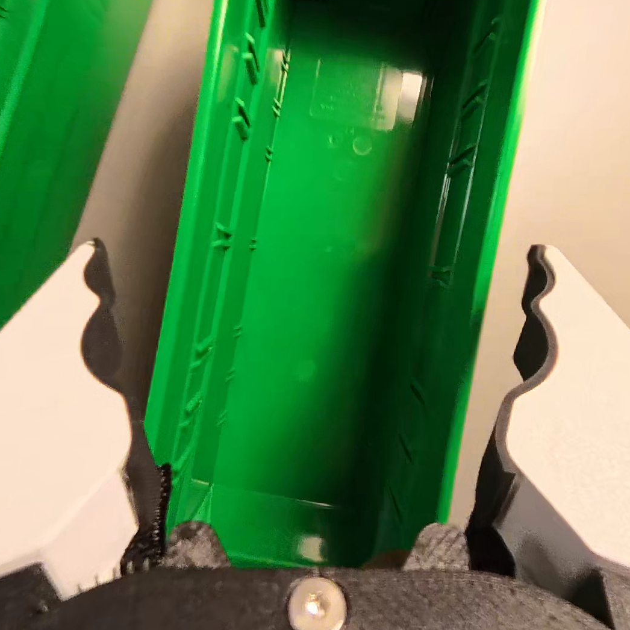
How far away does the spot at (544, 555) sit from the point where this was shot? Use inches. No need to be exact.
Somewhere near 3 in.
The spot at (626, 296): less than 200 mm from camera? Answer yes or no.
No.
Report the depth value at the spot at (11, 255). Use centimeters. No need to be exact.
22 cm, roughly.
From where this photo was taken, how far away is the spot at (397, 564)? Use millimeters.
Looks like 180 mm.
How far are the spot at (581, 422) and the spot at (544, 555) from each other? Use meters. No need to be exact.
About 0.02 m apart.
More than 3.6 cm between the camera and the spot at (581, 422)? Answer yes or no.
Yes.
